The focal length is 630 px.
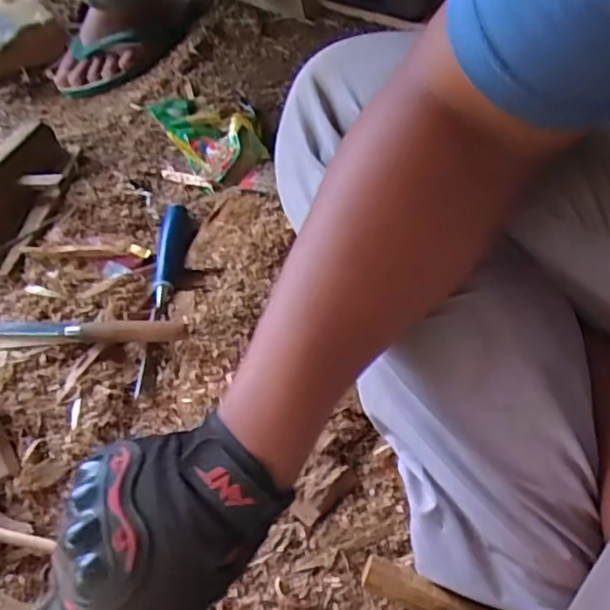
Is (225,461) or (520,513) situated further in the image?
(520,513)

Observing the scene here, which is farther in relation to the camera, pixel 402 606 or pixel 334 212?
pixel 402 606

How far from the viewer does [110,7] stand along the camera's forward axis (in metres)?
0.842

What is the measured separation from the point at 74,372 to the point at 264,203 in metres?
0.257

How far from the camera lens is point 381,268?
1.123ft

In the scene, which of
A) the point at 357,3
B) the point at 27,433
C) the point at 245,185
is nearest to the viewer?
the point at 27,433

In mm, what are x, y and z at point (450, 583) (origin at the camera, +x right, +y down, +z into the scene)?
(96, 184, 411)

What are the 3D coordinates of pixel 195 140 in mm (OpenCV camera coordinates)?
(-131, -197, 749)

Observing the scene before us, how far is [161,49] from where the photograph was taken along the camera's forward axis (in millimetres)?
932

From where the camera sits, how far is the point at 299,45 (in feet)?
2.833

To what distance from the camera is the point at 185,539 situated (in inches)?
12.16

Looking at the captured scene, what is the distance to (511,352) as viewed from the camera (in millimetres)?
372

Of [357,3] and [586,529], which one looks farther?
[357,3]

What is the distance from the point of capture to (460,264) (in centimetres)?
36.5

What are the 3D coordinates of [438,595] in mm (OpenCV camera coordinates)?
(88, 192, 412)

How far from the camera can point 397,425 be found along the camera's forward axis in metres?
0.459

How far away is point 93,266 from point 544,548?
1.575 feet

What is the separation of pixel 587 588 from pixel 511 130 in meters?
0.260

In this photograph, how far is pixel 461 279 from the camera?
14.48 inches

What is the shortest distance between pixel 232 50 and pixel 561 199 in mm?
670

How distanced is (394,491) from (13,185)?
0.518 m

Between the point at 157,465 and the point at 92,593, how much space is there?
2.66 inches

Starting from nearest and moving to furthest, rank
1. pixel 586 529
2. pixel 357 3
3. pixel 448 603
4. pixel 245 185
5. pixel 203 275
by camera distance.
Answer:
1. pixel 586 529
2. pixel 448 603
3. pixel 203 275
4. pixel 245 185
5. pixel 357 3
